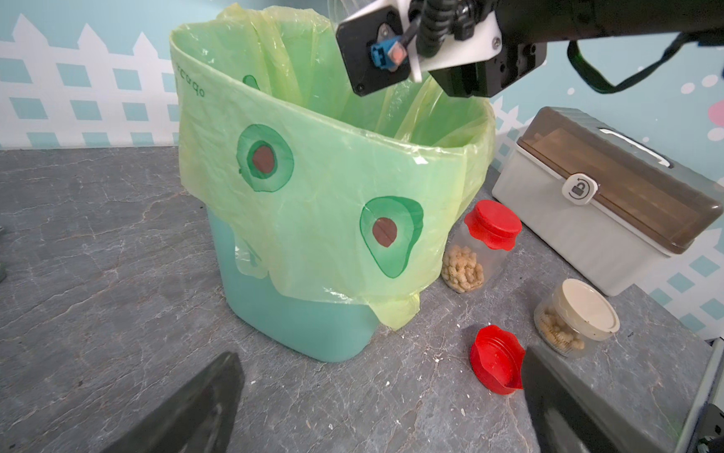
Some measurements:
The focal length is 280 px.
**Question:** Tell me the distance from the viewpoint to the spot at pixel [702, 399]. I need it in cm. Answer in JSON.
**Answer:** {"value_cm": 39.5}

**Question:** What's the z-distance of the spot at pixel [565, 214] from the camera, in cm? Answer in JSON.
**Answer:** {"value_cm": 52.9}

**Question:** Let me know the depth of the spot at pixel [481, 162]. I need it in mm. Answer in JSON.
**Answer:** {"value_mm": 156}

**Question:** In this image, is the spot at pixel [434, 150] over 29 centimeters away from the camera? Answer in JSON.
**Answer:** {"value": false}

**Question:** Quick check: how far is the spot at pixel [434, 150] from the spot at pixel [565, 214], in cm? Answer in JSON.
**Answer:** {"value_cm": 54.4}

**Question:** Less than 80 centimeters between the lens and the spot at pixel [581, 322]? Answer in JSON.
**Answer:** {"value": true}

